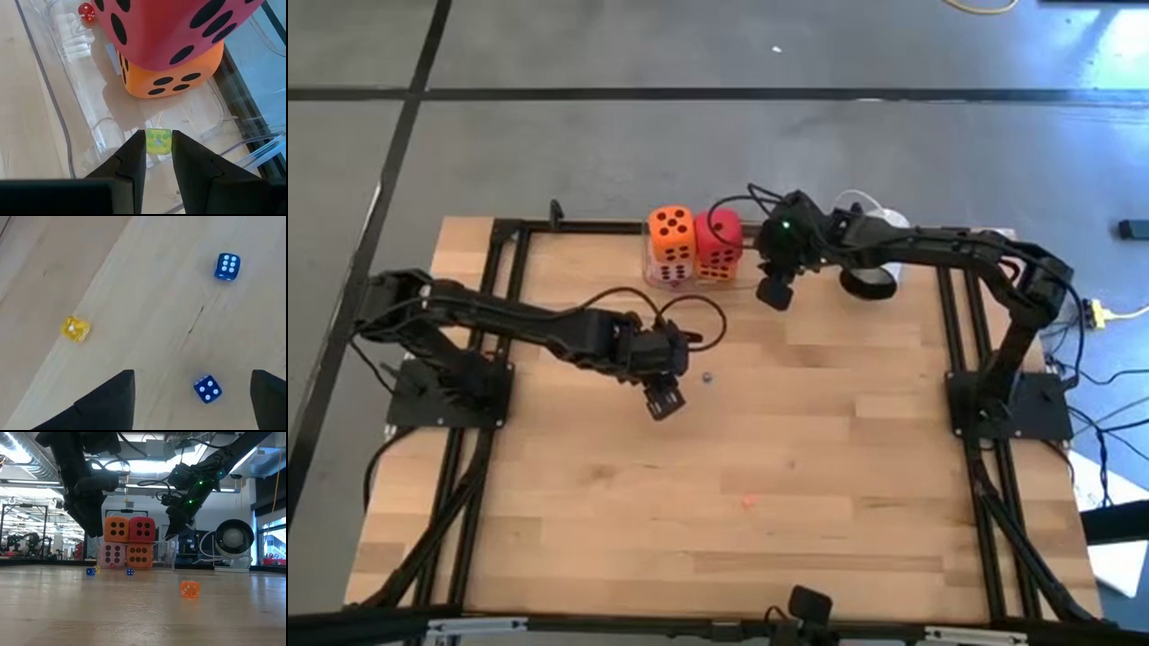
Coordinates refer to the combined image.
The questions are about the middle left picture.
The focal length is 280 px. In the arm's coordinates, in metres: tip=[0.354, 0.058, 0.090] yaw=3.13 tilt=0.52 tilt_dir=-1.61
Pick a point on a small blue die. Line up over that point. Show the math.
Small blue die: pixel (207, 390)
Going straight down, the gripper lands at: (178, 382)
Offset right in the picture ~ 0.017 m
Offset up in the picture ~ -0.006 m
Picture right, in the arm's axes = (cos(yaw), sin(yaw)) = (cos(3.13), sin(3.13)) = (-1.000, 0.012)
Picture up, in the arm's axes = (-sin(yaw), cos(yaw)) = (-0.012, -1.000)
Move = offset right * picture right + offset up * picture up = 0.017 * (-1.000, 0.012) + (-0.006) * (-0.012, -1.000) = (-0.017, 0.006) m
Target = tip + move = (0.354, 0.058) + (-0.017, 0.006) = (0.337, 0.064) m
Length of the move = sqrt((-0.017)**2 + 0.006**2) = 0.018 m
Lined up before the move (within 0.02 m)? 0.018 < 0.02, so yes
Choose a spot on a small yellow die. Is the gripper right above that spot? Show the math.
Small yellow die: pixel (76, 329)
Going straight down, the gripper lands at: (178, 382)
Offset right in the picture ~ -0.066 m
Offset up in the picture ~ 0.033 m
Picture right, in the arm's axes = (cos(yaw), sin(yaw)) = (cos(3.13), sin(3.13)) = (-1.000, 0.012)
Picture up, in the arm's axes = (-sin(yaw), cos(yaw)) = (-0.012, -1.000)
Move = offset right * picture right + offset up * picture up = -0.066 * (-1.000, 0.012) + 0.033 * (-0.012, -1.000) = (0.066, -0.034) m
Target = tip + move = (0.354, 0.058) + (0.066, -0.034) = (0.420, 0.024) m
Length of the move = sqrt(0.066**2 + (-0.034)**2) = 0.074 m
Lined up (within 0.02 m)? 0.074 >= 0.02, so no
